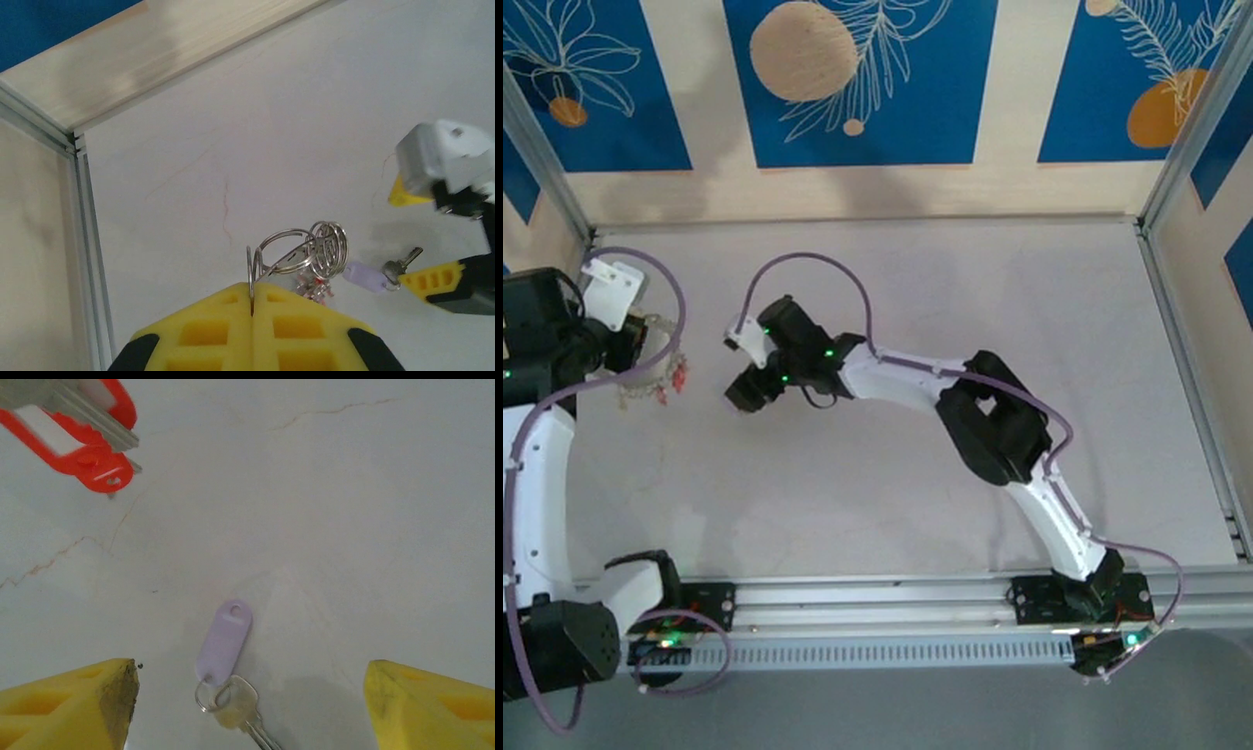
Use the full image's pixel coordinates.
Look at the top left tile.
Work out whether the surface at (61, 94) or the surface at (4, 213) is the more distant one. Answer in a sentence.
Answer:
The surface at (61, 94) is further.
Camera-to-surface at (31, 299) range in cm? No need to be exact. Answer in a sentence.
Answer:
The depth is 38 centimetres.
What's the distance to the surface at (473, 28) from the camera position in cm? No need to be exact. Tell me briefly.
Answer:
Depth: 43 centimetres.
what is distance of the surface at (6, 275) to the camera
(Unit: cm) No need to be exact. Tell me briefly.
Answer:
36 centimetres from the camera.
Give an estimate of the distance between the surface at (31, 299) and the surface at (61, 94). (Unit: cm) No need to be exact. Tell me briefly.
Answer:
~33 centimetres
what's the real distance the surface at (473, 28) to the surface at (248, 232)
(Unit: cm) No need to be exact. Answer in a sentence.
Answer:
They're about 43 centimetres apart.
